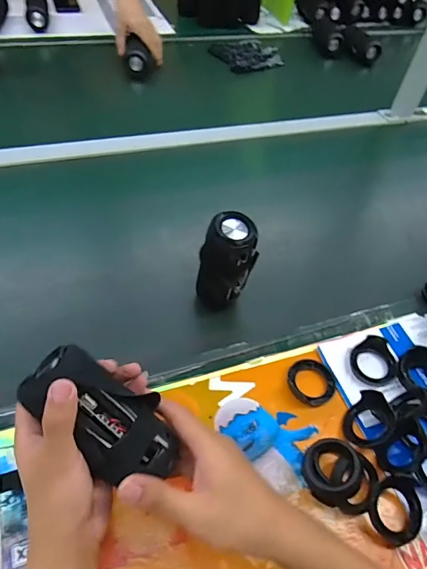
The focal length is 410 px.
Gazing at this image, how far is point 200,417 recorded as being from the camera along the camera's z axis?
492 mm

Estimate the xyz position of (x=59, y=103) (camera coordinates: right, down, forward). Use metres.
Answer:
(-0.478, -0.561, 1.274)

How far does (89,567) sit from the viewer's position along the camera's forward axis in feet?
1.068

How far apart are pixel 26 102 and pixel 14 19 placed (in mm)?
217

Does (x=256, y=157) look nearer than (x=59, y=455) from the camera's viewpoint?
No

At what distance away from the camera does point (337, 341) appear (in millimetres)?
571

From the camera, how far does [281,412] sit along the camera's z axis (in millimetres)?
507

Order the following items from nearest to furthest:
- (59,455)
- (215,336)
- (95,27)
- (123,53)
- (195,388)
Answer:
1. (59,455)
2. (195,388)
3. (215,336)
4. (123,53)
5. (95,27)

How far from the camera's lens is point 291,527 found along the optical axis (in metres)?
0.338

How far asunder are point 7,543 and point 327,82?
1.450m

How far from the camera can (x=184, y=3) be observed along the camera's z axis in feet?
4.326

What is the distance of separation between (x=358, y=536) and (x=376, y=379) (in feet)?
0.620

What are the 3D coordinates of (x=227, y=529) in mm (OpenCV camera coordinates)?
(11, 194, 325)

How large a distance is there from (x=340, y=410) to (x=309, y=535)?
0.198 metres

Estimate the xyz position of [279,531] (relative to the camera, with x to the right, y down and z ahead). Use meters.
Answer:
(0.053, 0.199, 0.331)

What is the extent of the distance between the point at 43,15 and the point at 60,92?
197 millimetres

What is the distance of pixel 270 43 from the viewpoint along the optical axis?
4.467ft

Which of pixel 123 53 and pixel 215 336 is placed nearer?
pixel 215 336

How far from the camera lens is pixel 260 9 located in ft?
4.702

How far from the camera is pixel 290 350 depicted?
1.848 ft

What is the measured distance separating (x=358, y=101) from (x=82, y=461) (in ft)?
4.794

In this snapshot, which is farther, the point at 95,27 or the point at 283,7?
the point at 283,7

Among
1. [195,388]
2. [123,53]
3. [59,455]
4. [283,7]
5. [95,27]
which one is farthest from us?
[283,7]
